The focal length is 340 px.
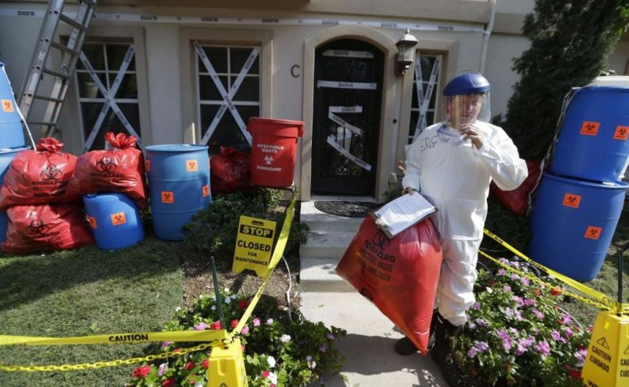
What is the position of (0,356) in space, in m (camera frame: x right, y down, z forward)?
(-2.00, 1.04, 2.16)

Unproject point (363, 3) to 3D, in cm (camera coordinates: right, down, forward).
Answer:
(71, -273, 487)

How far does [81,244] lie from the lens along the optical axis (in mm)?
3689

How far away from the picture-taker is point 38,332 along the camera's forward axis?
7.88 ft

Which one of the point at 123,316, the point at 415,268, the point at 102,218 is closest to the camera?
the point at 415,268

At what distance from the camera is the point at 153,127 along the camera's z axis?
508 cm

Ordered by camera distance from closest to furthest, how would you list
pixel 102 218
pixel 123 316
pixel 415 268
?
pixel 415 268 < pixel 123 316 < pixel 102 218

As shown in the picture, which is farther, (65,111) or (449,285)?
(65,111)

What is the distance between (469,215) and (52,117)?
5.38m

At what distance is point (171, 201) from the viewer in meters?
3.72

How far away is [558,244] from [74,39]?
642 cm

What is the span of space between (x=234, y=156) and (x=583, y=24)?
4310 millimetres

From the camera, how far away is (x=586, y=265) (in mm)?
3414

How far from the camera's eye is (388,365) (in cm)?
236

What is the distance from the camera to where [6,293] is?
2.83 m

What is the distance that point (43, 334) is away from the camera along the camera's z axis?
2367mm

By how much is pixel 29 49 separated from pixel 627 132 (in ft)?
23.7

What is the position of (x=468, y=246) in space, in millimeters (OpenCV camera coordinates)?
(933, 323, 2055)

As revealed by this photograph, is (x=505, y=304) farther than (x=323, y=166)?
No

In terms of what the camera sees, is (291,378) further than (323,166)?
No

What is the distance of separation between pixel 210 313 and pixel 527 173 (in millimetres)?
2234

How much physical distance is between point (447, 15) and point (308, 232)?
3830mm

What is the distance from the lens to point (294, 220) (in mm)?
4215
